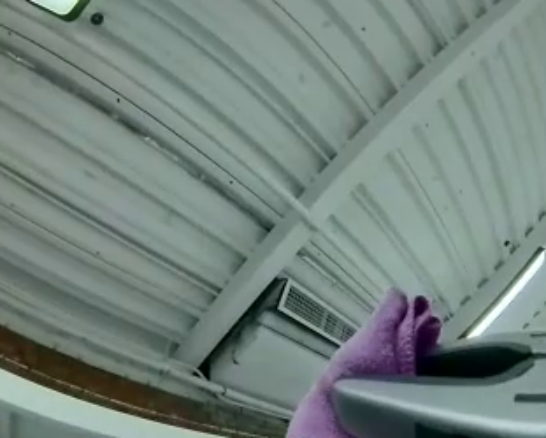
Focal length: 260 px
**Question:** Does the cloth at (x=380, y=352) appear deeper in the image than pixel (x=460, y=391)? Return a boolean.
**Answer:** true

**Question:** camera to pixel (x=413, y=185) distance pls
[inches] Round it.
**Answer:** 61

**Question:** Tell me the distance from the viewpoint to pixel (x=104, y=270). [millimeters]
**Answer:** 1267

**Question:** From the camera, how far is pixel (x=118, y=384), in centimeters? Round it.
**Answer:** 98

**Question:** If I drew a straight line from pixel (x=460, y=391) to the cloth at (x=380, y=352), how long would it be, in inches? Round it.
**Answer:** 2

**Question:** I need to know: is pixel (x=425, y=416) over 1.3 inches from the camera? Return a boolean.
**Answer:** true

